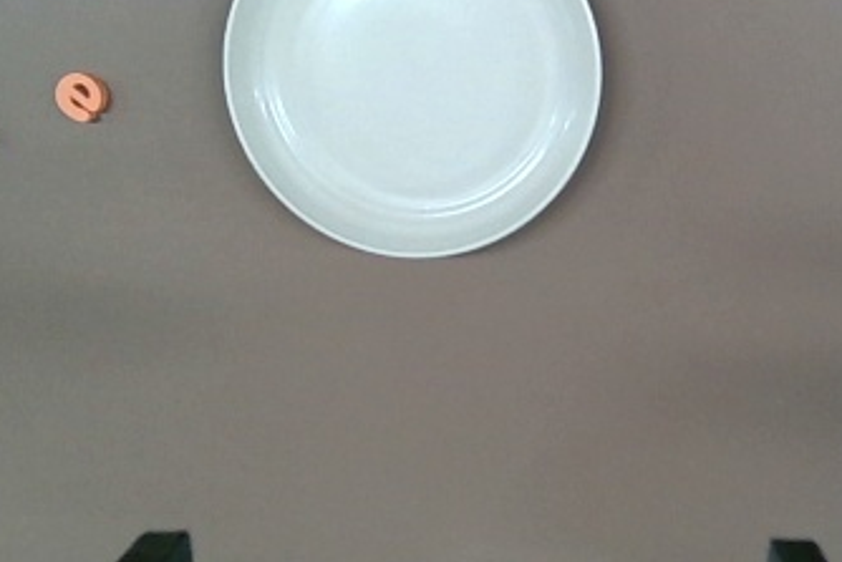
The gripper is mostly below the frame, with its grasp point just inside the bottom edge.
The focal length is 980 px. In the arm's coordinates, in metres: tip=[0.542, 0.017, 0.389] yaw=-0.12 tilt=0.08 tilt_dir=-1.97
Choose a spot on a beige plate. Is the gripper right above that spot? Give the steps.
Beige plate: at (414, 66)
Where the gripper would land: (541, 180)
Offset right in the image: about -0.069 m
Offset up in the image: about 0.062 m
Image right, in the arm's axes = (cos(yaw), sin(yaw)) = (cos(-0.12), sin(-0.12)) = (0.993, -0.120)
Image up, in the arm's axes = (-sin(yaw), cos(yaw)) = (0.120, 0.993)
Move = offset right * image right + offset up * image up = -0.069 * (0.993, -0.120) + 0.062 * (0.120, 0.993) = (-0.061, 0.070) m
Goal = tip + move = (0.542, 0.017) + (-0.061, 0.070) = (0.481, 0.087) m
Length of the move = sqrt((-0.061)^2 + 0.070^2) = 0.093 m
Lined up (within 0.02 m)? 0.093 >= 0.02, so no
